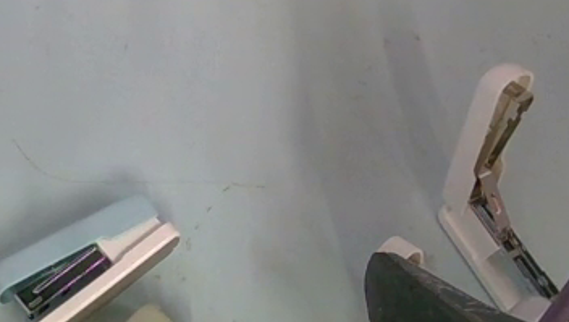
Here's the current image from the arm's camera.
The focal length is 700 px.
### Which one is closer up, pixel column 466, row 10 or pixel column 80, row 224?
pixel column 80, row 224

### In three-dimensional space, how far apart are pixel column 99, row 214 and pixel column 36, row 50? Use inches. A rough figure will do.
6

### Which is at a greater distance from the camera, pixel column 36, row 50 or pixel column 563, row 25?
pixel column 563, row 25

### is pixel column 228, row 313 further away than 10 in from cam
Yes

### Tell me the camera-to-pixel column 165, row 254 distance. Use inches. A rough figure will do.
16

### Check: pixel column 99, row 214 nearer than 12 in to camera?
No

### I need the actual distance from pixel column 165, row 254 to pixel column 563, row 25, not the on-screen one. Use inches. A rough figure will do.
16

